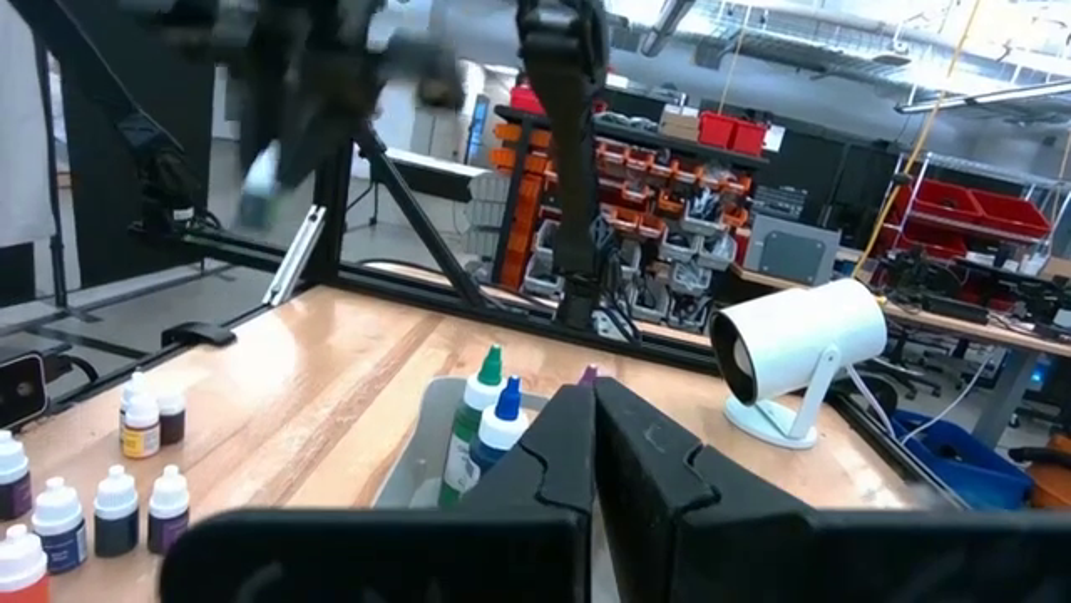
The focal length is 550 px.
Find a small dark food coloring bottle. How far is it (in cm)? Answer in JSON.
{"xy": [117, 493], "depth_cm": 27.4}
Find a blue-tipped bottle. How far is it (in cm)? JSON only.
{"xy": [504, 424], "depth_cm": 31.8}
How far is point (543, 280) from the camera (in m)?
2.457
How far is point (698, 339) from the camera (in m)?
0.835
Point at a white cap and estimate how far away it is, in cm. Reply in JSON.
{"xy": [57, 511], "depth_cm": 25.9}
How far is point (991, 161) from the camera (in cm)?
381.9
